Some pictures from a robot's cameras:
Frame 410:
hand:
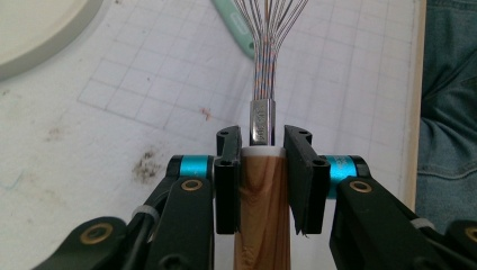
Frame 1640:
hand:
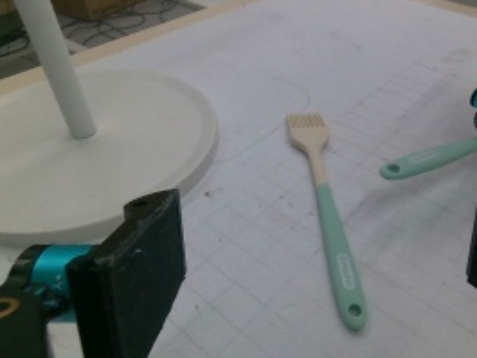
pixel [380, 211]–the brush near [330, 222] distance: 4.1 centimeters
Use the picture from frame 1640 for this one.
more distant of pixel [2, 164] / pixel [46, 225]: Pixel [2, 164]
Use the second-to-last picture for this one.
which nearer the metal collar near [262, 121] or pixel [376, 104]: The metal collar near [262, 121]
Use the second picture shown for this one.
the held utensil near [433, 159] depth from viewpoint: 24.2 centimeters
